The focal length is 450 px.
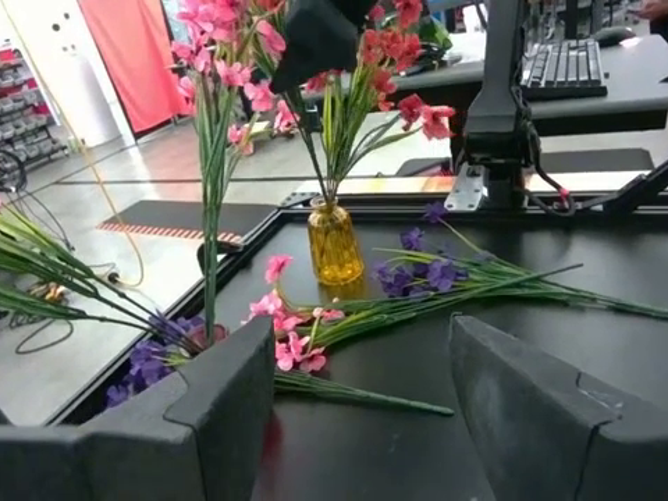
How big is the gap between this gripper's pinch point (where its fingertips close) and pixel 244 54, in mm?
284

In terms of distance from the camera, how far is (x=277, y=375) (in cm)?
43.1

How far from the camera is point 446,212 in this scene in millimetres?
663

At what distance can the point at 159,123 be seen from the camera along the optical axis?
18.193 feet

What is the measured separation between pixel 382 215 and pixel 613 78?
0.610m

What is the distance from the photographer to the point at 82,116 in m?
5.168

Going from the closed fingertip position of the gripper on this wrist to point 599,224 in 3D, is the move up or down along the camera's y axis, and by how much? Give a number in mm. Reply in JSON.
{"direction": "up", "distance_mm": 53}

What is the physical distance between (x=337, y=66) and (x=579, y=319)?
1.097 feet

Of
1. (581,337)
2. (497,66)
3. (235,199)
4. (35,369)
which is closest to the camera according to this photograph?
(581,337)

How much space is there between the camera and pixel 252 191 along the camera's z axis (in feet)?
11.308

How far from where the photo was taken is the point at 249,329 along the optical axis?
95mm

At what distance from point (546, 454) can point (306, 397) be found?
0.382 meters

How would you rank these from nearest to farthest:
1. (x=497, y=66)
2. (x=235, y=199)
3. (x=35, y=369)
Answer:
(x=497, y=66) < (x=35, y=369) < (x=235, y=199)

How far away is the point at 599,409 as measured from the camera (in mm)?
63

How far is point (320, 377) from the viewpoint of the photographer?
44.8cm

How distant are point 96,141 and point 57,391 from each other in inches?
171.04

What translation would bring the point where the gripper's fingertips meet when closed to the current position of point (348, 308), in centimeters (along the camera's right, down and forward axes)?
(0.9, 4.6, 40.8)

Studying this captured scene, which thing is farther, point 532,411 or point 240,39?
point 240,39

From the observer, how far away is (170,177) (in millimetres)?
4087

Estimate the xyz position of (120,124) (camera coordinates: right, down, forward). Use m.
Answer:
(-2.566, -1.512, 5.335)

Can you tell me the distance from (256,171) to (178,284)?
5.397 ft

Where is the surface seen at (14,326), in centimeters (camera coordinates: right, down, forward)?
(-172.2, 40.9, 236.2)

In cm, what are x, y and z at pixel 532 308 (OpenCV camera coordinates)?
(20.8, 6.1, 47.6)

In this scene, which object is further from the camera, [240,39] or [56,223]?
[56,223]

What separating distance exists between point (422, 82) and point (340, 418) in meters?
0.734

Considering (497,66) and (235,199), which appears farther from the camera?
(235,199)

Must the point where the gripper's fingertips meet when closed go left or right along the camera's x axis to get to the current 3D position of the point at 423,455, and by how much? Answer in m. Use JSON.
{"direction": "right", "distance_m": 0.063}
